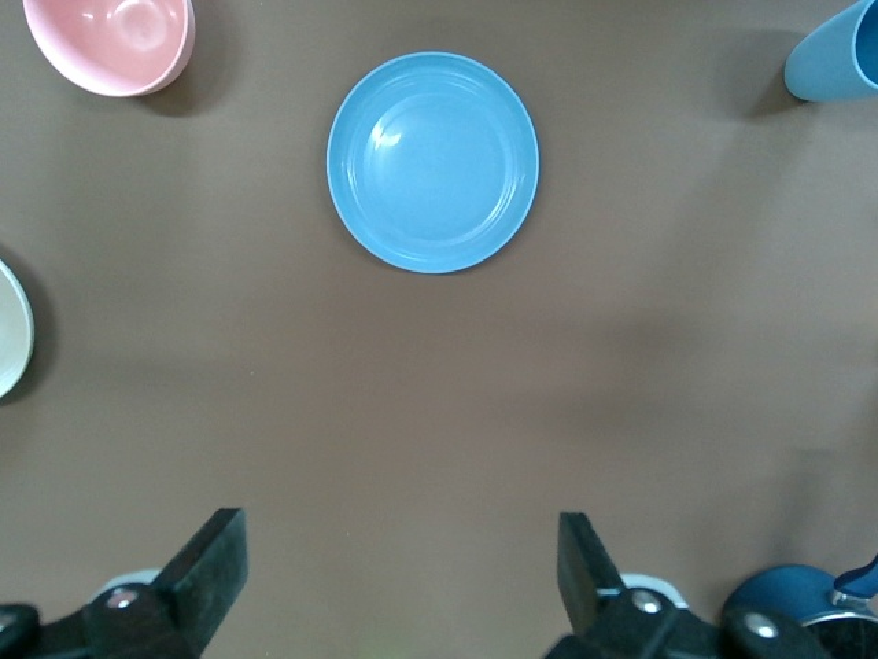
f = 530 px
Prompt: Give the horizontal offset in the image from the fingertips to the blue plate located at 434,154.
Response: 6 millimetres right.

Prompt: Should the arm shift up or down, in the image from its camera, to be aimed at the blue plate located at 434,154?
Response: Up.

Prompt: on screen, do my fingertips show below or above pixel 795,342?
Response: Below.

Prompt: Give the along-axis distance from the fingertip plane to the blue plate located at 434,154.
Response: ~373 millimetres.

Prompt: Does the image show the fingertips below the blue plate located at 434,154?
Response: Yes.

